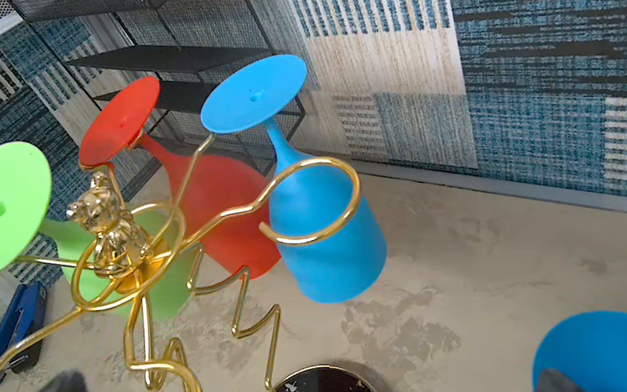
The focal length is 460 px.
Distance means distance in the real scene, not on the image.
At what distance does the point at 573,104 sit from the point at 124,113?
44.4 cm

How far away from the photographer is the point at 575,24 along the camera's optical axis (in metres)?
0.421

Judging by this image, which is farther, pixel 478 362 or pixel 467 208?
pixel 467 208

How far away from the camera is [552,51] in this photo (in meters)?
0.451

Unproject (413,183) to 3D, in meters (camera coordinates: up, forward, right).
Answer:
(0.018, 0.622, 0.135)

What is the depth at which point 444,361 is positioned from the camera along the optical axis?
0.460 metres

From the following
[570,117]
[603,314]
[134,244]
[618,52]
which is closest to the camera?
[134,244]

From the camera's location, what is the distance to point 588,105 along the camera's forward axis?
18.63 inches

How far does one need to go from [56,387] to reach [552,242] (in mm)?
505

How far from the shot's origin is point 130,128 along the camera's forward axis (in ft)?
1.041

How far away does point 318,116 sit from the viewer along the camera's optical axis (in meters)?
0.706

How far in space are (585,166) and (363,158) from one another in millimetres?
302

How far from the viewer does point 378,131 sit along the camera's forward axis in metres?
0.659

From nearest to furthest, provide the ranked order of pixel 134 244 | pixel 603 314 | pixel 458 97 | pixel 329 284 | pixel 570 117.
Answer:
1. pixel 134 244
2. pixel 603 314
3. pixel 329 284
4. pixel 570 117
5. pixel 458 97

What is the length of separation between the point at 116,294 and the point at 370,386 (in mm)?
280

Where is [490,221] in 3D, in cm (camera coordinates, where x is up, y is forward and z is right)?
(-2.4, 54.0, 20.5)

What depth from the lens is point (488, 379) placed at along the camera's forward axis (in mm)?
434

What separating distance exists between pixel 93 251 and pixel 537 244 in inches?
17.26

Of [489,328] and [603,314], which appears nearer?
[603,314]

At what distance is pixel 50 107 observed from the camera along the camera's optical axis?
787 millimetres

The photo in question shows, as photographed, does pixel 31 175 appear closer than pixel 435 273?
Yes

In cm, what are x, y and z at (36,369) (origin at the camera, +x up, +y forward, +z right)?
(-21.9, 65.6, -38.0)

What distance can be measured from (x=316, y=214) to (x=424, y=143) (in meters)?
0.347
